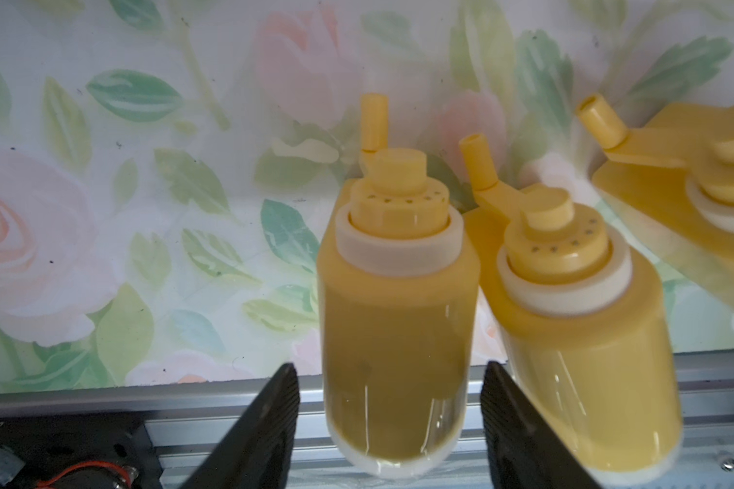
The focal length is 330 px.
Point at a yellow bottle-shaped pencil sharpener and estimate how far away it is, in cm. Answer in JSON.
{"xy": [573, 289], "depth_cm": 8.3}
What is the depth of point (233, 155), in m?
0.15
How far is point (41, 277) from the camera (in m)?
0.17
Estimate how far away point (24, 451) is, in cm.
18.4
